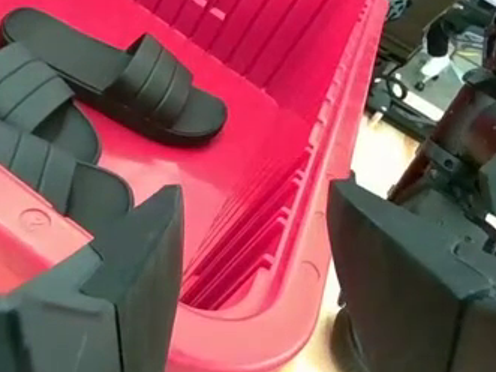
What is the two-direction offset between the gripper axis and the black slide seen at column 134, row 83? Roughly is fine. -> Left 10 cm, then down 8 cm
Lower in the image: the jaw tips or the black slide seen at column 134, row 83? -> The jaw tips
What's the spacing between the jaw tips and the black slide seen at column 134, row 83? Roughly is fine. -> Around 40 cm
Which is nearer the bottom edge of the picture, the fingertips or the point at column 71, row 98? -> The fingertips
